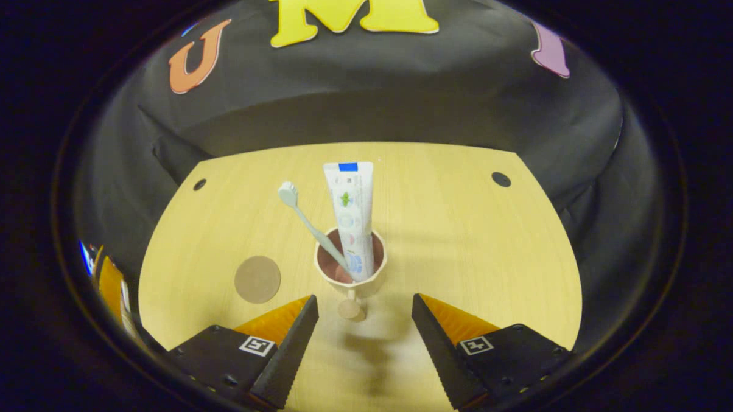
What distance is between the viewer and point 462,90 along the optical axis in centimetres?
31.6

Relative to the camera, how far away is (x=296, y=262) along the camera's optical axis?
29.1 cm

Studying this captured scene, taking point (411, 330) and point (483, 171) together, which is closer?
point (411, 330)

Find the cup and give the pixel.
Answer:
(346, 276)

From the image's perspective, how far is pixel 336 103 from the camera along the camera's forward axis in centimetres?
38.6

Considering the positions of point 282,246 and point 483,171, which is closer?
point 282,246

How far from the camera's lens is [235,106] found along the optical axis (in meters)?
0.355

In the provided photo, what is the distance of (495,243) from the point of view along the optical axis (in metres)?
0.293

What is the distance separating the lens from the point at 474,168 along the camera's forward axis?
0.427 m

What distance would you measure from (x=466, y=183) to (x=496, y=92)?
0.872 ft

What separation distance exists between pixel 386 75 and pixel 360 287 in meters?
0.419

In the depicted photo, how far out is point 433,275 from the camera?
0.267 metres

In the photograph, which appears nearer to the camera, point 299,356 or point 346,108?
point 299,356

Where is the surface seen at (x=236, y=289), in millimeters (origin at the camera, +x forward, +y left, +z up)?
(252, 224, -160)

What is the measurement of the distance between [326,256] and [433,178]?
30.0 centimetres

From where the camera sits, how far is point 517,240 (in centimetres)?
29.1

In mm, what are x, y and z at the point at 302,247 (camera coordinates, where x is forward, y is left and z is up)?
(309, 108, -78)

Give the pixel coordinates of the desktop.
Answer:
(463, 244)

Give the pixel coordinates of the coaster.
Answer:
[257,279]

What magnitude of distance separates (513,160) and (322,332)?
2.162 feet
